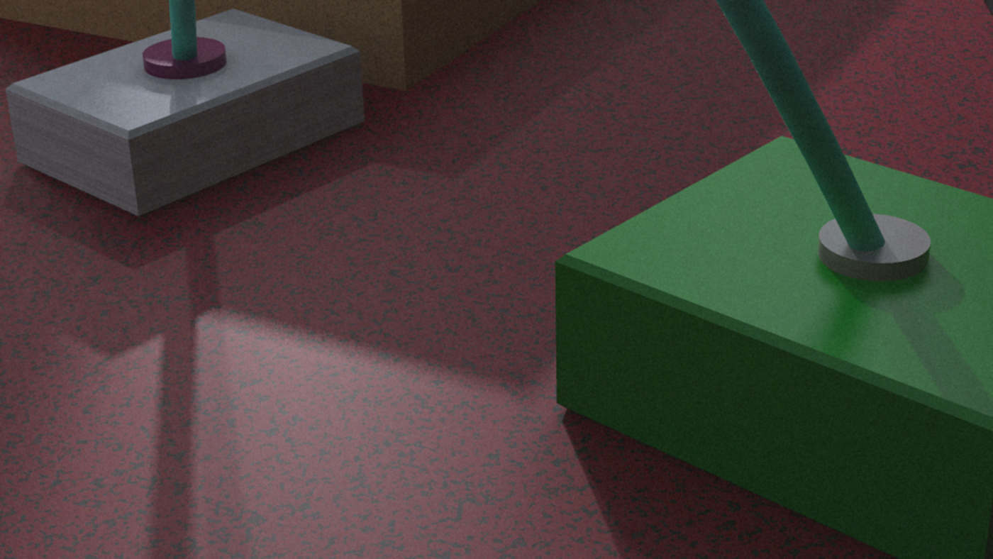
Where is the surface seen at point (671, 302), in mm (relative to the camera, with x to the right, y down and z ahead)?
(43, 6, 416)

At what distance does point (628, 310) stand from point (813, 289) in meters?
0.046

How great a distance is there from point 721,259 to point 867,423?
6.5cm

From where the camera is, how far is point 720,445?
42.1 cm

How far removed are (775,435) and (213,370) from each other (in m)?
0.165

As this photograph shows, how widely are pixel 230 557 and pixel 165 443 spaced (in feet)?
0.181

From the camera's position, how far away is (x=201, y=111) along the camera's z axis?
573 millimetres

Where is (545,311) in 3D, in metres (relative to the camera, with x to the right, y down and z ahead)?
(0.014, 0.010, 0.506)

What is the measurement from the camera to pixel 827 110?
63.7 centimetres

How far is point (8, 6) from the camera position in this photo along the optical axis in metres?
0.748

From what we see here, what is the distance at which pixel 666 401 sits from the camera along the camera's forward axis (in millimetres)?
429

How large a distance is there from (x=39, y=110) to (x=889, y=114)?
1.005 feet

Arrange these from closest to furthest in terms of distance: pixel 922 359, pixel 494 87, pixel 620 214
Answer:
pixel 922 359 → pixel 620 214 → pixel 494 87

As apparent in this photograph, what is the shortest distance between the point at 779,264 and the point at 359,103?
0.795 feet

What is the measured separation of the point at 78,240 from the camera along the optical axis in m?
0.556

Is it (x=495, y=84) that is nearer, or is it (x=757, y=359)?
(x=757, y=359)

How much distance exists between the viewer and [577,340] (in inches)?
17.43

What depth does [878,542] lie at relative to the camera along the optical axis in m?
0.397

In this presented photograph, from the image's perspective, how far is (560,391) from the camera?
455 millimetres

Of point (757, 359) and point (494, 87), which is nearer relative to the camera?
point (757, 359)

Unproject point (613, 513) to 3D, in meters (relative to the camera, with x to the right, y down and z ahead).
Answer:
(0.029, 0.057, 0.416)

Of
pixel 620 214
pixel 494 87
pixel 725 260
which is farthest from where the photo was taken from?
pixel 494 87
